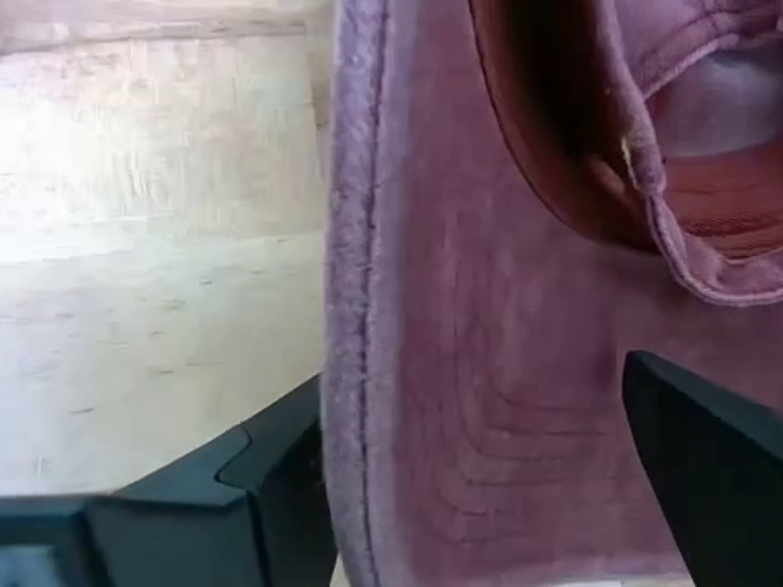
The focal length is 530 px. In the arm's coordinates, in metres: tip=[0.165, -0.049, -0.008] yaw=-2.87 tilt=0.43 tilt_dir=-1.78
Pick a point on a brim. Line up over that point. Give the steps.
Brim: pixel (495, 310)
Where the gripper would land: (507, 382)
Offset right in the picture ≈ -0.005 m
Offset up in the picture ≈ 0.015 m
Picture right, in the arm's axes = (cos(yaw), sin(yaw)) = (cos(-2.87), sin(-2.87)) = (-0.963, -0.268)
Picture up, in the arm's axes = (-sin(yaw), cos(yaw)) = (0.268, -0.963)
Move = offset right · picture right + offset up · picture up = -0.005 · (-0.963, -0.268) + 0.015 · (0.268, -0.963) = (0.009, -0.013) m
Goal = tip + move = (0.165, -0.049) + (0.009, -0.013) = (0.174, -0.062) m
Length of the move = √(0.009² + (-0.013)²) = 0.016 m
Lined up before the move (within 0.02 m)? 0.016 < 0.02, so yes
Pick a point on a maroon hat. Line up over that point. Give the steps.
Maroon hat: pixel (632, 168)
Where the gripper would land: (507, 382)
Offset right in the picture ≈ 0.014 m
Offset up in the picture ≈ 0.039 m
Picture right, in the arm's axes = (cos(yaw), sin(yaw)) = (cos(-2.87), sin(-2.87)) = (-0.963, -0.268)
Picture up, in the arm's axes = (-sin(yaw), cos(yaw)) = (0.268, -0.963)
Move = offset right · picture right + offset up · picture up = 0.014 · (-0.963, -0.268) + 0.039 · (0.268, -0.963) = (-0.003, -0.041) m
Goal = tip + move = (0.165, -0.049) + (-0.003, -0.041) = (0.162, -0.090) m
Length of the move = √((-0.003)² + (-0.041)²) = 0.041 m
Lined up before the move (within 0.02 m)? 0.041 ≥ 0.02, so no
